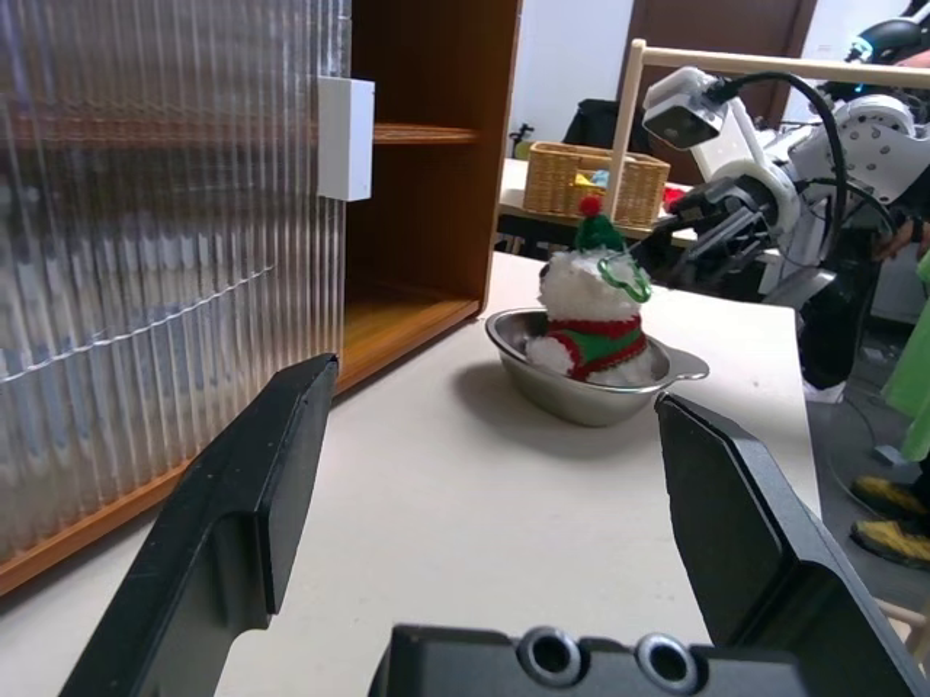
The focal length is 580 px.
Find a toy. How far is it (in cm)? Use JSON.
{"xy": [596, 289], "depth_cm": 36.7}
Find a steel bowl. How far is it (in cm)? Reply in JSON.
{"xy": [579, 402], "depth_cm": 36.2}
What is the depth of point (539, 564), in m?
0.26
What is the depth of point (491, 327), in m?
0.41
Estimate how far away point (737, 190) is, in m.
0.38
